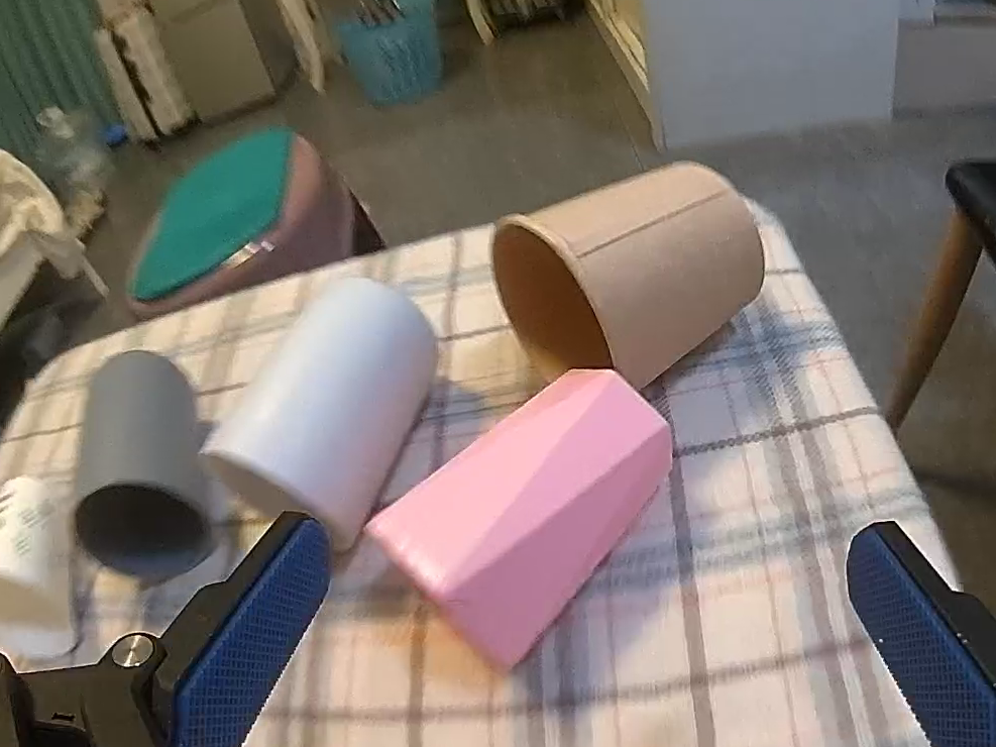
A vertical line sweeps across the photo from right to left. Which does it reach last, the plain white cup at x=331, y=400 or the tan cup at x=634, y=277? the plain white cup
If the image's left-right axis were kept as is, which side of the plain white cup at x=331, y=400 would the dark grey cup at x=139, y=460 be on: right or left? left
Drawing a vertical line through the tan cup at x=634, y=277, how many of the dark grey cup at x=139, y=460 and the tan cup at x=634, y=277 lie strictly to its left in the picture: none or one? one
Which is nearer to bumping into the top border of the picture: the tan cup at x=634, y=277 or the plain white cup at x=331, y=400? the tan cup
